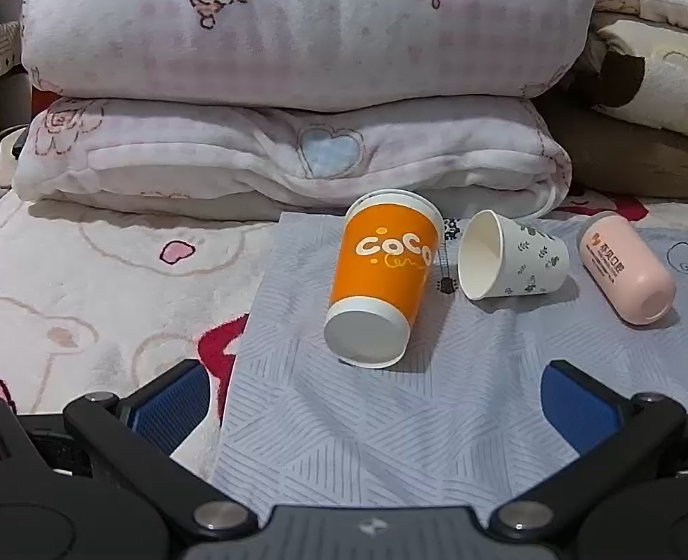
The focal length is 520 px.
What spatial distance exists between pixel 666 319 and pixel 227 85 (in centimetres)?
47.6

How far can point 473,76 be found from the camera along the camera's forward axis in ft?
1.603

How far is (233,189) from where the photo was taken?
0.531m

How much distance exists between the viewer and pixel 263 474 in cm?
30.1

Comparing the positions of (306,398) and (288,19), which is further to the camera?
(288,19)

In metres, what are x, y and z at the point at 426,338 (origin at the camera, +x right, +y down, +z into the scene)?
(0.065, 0.046, 0.404)

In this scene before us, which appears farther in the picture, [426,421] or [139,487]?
[426,421]

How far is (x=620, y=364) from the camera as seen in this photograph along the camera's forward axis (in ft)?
1.217

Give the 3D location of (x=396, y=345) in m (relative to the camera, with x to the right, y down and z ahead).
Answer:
(0.036, 0.045, 0.357)

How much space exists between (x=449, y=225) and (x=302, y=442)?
0.957 feet

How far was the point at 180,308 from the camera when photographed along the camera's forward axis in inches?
17.34

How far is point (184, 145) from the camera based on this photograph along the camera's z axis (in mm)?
491

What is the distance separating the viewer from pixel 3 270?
45.7 centimetres

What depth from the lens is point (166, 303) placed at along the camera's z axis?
1.453 ft

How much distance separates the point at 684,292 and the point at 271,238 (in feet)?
1.419

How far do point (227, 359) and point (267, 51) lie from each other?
28.2 centimetres

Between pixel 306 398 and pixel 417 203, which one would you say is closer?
pixel 306 398
